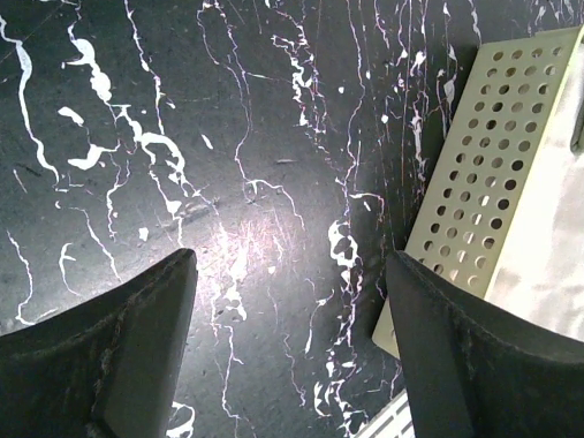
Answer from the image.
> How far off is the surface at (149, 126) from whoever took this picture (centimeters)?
About 22.5 centimeters
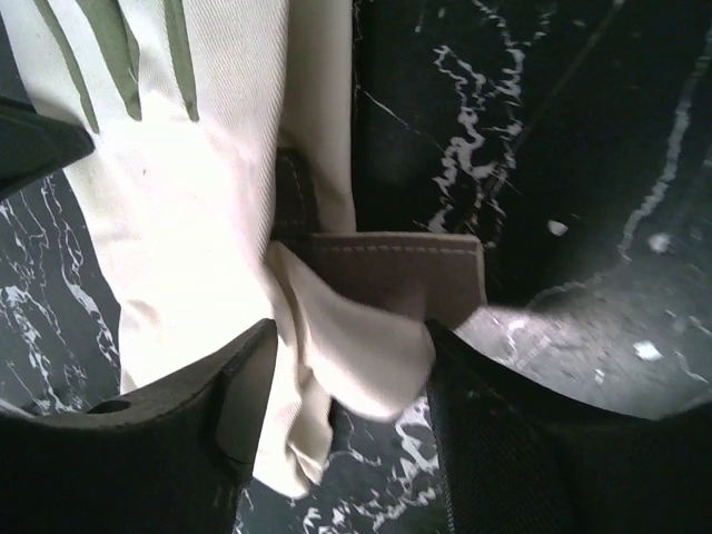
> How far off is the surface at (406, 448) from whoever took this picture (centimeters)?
About 20.1 centimeters
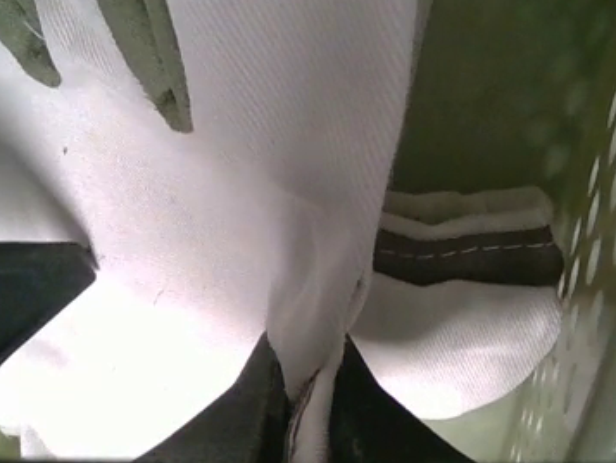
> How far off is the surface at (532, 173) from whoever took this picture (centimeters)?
About 15.4 centimeters
